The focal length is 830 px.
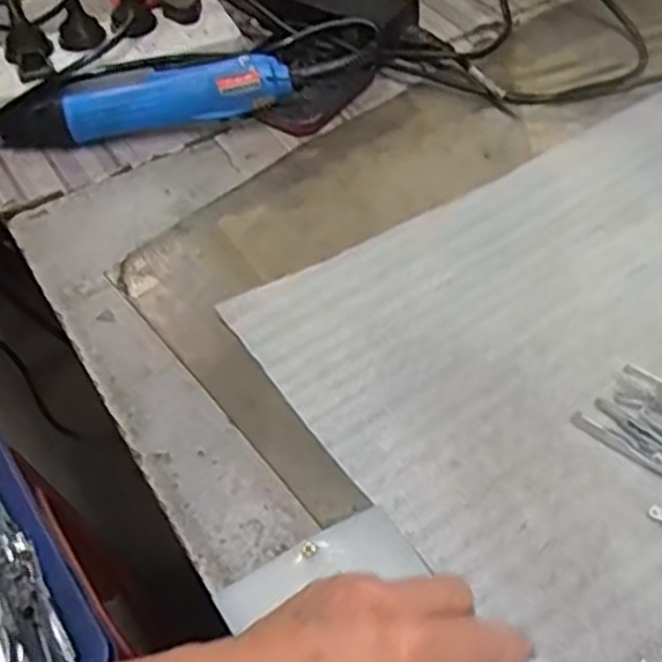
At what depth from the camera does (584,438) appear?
0.434 m

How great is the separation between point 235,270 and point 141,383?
3.87 inches

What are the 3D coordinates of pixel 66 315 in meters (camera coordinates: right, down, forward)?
(-0.163, -0.009, 0.519)

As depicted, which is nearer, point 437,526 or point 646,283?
point 437,526

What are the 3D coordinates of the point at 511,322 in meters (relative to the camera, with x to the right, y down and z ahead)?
(0.107, -0.005, 0.489)

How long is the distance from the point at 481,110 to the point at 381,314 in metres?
0.212

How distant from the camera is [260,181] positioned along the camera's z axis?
590mm

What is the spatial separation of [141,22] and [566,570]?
19.60 inches

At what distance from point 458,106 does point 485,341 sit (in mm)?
226

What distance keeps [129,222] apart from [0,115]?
141 mm

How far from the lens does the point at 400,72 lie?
2.145 feet

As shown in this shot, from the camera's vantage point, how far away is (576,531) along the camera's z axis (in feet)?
1.319

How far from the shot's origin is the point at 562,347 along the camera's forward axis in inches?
18.74

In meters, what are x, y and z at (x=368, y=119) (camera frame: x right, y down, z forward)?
(0.028, -0.156, 0.618)

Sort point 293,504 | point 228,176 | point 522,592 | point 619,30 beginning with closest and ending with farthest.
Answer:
point 522,592
point 293,504
point 228,176
point 619,30

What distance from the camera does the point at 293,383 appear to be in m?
0.469

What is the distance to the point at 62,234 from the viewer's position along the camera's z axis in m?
0.562

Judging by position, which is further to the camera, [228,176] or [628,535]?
[228,176]

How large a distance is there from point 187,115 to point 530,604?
0.422 metres

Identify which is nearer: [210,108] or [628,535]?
[628,535]

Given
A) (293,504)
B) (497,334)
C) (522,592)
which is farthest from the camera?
(497,334)

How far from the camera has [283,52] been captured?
64.6cm

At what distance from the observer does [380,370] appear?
18.64 inches
